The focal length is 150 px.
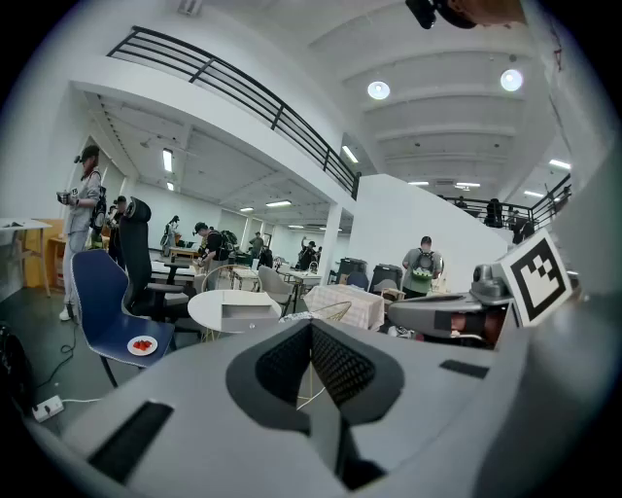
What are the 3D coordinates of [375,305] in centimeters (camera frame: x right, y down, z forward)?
(67.8, 59.6, 141.1)

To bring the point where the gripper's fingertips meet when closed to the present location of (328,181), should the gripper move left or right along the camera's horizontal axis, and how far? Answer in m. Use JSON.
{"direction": "right", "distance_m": 0.370}

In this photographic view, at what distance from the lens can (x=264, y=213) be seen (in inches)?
229.41

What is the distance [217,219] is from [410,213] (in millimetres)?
6998

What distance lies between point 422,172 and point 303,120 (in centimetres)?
637.3

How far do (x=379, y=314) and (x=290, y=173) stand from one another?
263.8 cm

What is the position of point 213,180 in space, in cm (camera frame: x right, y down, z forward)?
(-296.7, -209.4, 374.5)

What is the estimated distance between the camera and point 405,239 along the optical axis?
3.305 m

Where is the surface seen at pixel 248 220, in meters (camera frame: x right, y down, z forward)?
(-2.656, -1.226, 5.886)

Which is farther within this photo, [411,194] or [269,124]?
[411,194]

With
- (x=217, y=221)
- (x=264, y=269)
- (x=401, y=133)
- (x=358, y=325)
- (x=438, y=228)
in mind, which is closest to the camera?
(x=358, y=325)

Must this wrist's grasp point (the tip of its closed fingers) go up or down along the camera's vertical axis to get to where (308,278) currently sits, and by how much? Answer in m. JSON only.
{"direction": "down", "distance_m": 0.588}

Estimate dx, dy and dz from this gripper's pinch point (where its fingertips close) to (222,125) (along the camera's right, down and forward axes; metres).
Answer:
(-1.151, -1.642, 1.273)

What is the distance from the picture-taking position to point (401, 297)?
2.139 meters

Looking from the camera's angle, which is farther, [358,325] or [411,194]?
[411,194]

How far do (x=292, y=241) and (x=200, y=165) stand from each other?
177.48 inches

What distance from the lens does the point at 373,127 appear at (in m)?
4.114

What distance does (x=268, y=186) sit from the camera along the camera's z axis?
3778 millimetres

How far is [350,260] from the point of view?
3.221 meters

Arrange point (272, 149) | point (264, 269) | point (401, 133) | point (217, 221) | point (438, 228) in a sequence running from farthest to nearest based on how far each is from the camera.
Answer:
point (217, 221), point (401, 133), point (438, 228), point (272, 149), point (264, 269)

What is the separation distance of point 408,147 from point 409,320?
6.984 metres

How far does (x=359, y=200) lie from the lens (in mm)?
4196

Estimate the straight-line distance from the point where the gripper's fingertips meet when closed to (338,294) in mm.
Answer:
1404

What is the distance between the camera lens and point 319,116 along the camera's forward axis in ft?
9.595

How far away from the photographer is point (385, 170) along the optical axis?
5.993 meters

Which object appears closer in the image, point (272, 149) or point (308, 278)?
point (272, 149)

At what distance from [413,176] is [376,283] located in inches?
264.58
